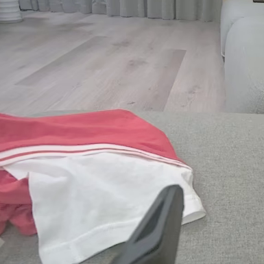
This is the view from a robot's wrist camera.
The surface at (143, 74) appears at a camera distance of 1.98 metres.
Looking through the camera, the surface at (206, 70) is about 2.01 metres away.
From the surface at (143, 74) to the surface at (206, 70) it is 0.37 metres.
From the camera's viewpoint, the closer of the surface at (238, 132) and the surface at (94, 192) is the surface at (94, 192).
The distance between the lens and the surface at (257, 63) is 0.85 metres.
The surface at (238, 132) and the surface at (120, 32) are 2.82 metres apart.
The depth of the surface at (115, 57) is 2.32 metres.
